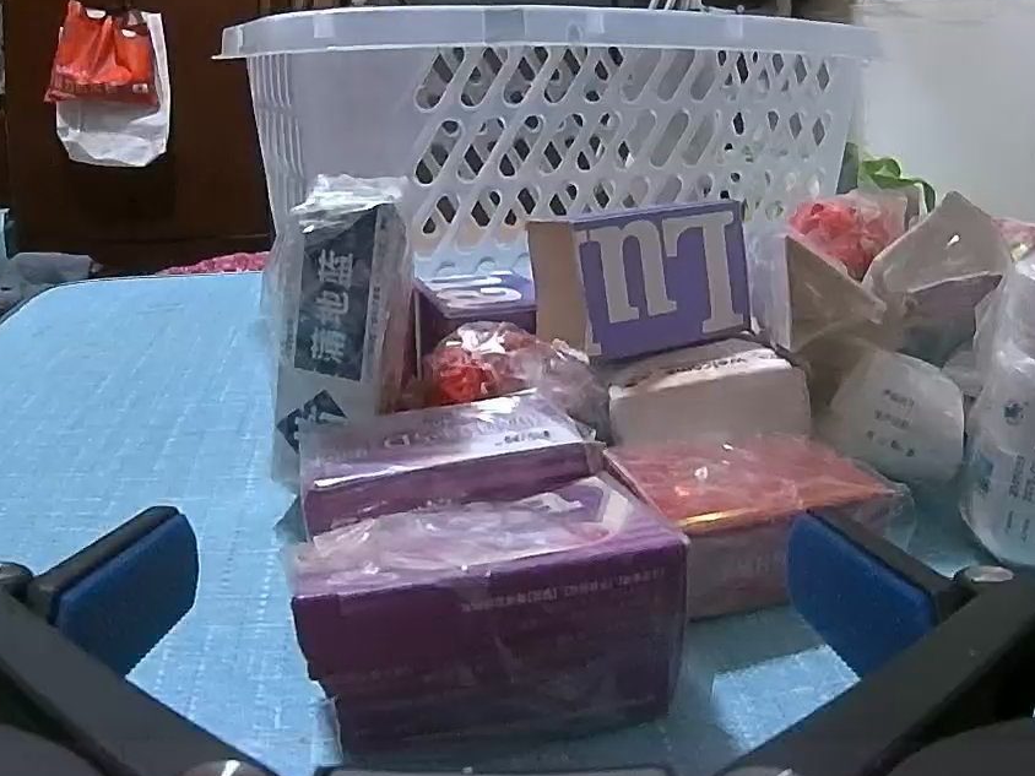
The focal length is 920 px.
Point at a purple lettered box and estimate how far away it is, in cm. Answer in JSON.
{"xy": [657, 278], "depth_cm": 24.4}
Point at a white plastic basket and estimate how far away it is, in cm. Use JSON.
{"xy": [553, 113], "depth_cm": 33.5}
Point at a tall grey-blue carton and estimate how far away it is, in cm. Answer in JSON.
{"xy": [345, 321], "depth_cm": 21.7}
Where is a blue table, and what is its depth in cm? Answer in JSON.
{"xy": [63, 419], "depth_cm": 29.5}
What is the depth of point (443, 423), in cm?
20.1
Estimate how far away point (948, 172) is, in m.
1.163
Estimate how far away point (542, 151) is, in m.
0.339
